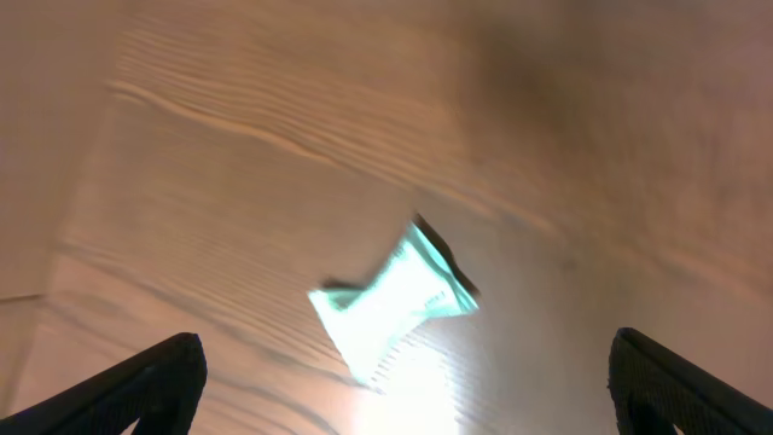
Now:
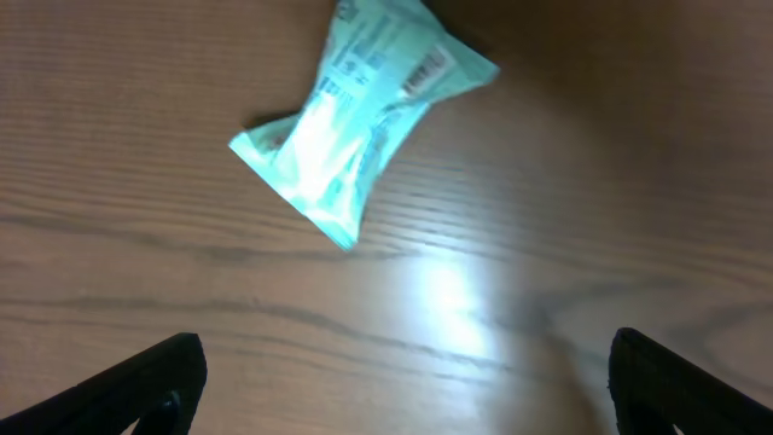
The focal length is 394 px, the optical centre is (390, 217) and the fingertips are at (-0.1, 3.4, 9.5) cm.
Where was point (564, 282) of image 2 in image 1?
out of view
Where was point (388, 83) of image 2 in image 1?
[415, 299]
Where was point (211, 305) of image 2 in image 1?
[251, 388]
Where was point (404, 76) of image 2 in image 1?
[425, 299]
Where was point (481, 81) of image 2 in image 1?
[467, 312]
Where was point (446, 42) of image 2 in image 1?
[453, 287]
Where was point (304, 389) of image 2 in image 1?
out of view
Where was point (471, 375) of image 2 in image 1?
out of view
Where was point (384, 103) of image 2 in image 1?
[411, 309]
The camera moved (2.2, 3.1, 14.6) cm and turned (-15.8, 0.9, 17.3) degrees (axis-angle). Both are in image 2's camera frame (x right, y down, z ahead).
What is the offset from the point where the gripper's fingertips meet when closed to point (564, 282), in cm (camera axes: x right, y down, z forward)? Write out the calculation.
Same point in image 1: out of view, so can't triangulate
Estimated depth ≈ 23.0 cm
Right of the camera = (x − centre x) × depth ÷ focal length = (564 − 390) × 23.0 ÷ 394 = 10.2 cm
Down from the camera = (y − centre y) × depth ÷ focal length = (282 − 217) × 23.0 ÷ 394 = 3.8 cm
From the fingertips = (right, down, depth) − fingertips = (10.2, 3.8, 23.0) − (-0.1, 3.4, 9.5) = (10.3, 0.4, 13.5) cm
If I closed now, would that point be between the fingertips? no
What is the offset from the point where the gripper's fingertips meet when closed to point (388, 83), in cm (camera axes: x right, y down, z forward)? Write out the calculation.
Same point in image 1: (415, 299)
Lens distortion: small
Without the rotation = (415, 299) rotated by (15.8, -0.9, -17.3) degrees = (415, 181)
Parallax in y = 181 − 83 = 98 px
Pixels from centre = 181 − 217 = -36 px
Depth = (focal length × move down − pixels from centre × move ahead) ÷ parallax = (394 × 3.1 − (-36) × 14.6) ÷ 98 = (1221.4 − (-525.6)) ÷ 98 = 1747 ÷ 98 = 17.8 cm
Right of the camera = (x − centre x) × depth ÷ focal length = (388 − 390) × 17.8 ÷ 394 = -0.1 cm
Down from the camera = (y − centre y) × depth ÷ focal length = (83 − 217) × 17.8 ÷ 394 = -6.1 cm
From the fingertips = (right, down, depth) − fingertips = (-0.1, -6.1, 17.8) − (-0.1, 3.4, 9.5) = (0.0, -9.5, 8.3) cm
If I closed now, would that point be between the fingertips? no
